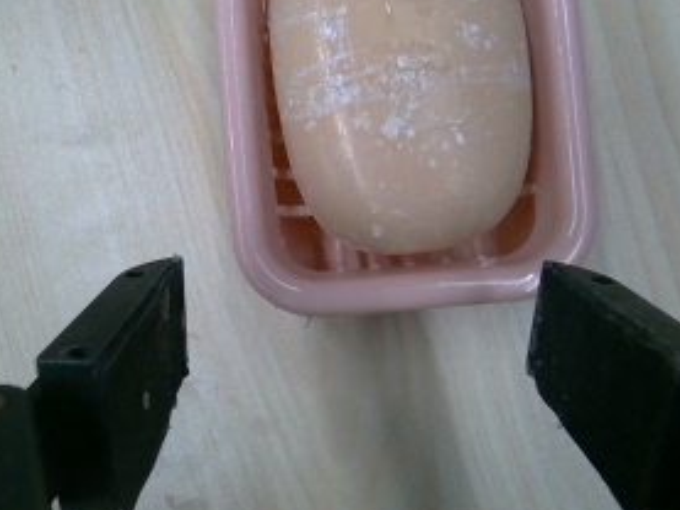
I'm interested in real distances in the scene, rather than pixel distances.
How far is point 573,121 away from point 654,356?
74 mm

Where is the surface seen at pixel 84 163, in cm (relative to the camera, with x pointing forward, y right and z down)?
(15.6, -7.7, -2.8)

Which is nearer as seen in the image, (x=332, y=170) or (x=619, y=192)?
(x=332, y=170)

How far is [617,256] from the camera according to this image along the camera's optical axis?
0.159 metres

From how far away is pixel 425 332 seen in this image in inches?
6.16

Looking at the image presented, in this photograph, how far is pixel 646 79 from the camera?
161mm

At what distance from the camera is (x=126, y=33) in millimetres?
158

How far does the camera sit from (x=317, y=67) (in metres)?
0.115

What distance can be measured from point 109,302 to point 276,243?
53mm

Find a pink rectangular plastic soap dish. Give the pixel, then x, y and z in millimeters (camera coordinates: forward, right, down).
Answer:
(241,143), at (124, -23, -26)

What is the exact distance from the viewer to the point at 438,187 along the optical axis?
0.377ft

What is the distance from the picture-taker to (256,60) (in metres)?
0.126

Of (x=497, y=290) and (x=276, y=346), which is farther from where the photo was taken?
(x=276, y=346)

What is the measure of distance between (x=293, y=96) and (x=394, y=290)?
0.049 metres

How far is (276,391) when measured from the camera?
15.5 centimetres

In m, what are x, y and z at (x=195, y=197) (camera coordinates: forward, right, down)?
(0.156, -0.043, -0.017)

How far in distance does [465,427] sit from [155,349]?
106 millimetres

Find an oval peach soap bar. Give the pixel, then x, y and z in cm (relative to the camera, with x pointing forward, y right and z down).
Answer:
[401, 94], at (11.3, 1.3, -3.4)
